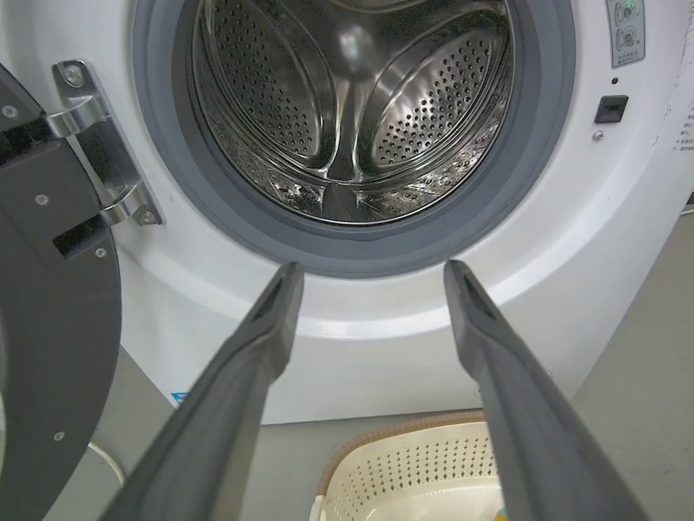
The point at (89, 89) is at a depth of 0.272 m.
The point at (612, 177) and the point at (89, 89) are 0.443 m apart.
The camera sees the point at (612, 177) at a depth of 0.299 m.
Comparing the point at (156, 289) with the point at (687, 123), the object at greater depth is the point at (156, 289).
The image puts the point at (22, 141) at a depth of 0.243 m.
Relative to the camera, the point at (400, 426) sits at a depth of 0.424 m.
